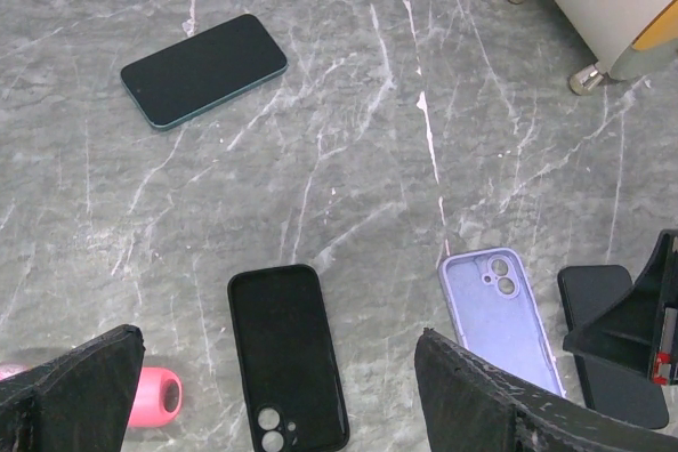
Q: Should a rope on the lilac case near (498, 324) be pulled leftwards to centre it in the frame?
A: yes
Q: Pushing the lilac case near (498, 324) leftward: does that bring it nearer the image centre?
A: yes
